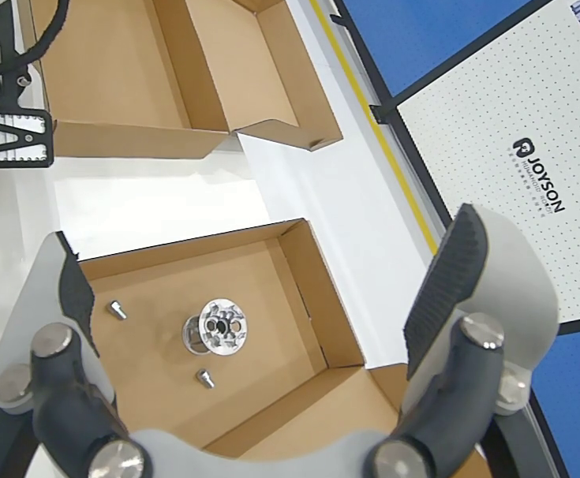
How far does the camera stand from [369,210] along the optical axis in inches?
73.69

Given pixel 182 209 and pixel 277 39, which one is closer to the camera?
pixel 182 209

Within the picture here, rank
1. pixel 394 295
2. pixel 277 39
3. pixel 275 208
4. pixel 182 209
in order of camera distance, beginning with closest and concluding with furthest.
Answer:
1. pixel 182 209
2. pixel 277 39
3. pixel 275 208
4. pixel 394 295

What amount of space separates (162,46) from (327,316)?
46.0cm

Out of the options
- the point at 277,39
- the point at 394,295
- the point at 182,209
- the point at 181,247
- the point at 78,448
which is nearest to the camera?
the point at 78,448

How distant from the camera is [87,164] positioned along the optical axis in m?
0.405

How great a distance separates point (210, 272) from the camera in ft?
1.527

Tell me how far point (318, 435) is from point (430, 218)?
6.426 feet

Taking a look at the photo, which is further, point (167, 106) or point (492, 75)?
point (492, 75)

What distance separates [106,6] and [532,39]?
193.8cm

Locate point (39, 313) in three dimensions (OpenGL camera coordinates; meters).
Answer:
(-0.059, -0.018, -0.088)

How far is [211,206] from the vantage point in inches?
19.66

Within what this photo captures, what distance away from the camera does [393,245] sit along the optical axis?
6.284 ft

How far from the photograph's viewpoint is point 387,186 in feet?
6.763

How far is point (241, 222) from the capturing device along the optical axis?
523 mm

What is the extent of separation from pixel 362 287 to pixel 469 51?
131.4 cm

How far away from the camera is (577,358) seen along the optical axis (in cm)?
182.1

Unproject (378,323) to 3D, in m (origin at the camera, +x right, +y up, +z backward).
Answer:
(0.361, -0.362, -1.637)

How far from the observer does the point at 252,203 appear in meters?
0.546

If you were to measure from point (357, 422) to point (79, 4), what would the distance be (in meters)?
0.622

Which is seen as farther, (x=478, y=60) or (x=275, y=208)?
(x=478, y=60)

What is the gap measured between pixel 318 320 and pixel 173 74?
0.411m

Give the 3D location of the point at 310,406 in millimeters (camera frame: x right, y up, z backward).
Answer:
(20, -181, -428)
